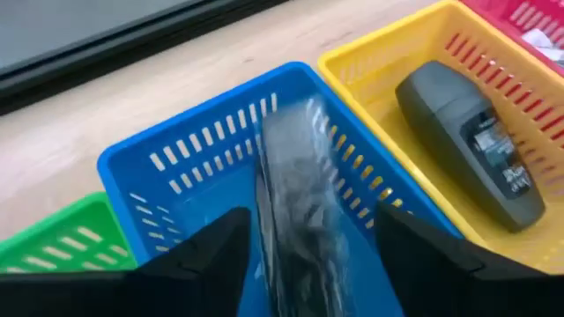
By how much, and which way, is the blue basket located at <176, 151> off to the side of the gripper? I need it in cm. left 6.5 cm
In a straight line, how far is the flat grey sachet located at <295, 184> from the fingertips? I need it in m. approx. 0.028 m
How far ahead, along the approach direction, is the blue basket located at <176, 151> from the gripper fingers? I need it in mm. approx. 41 mm
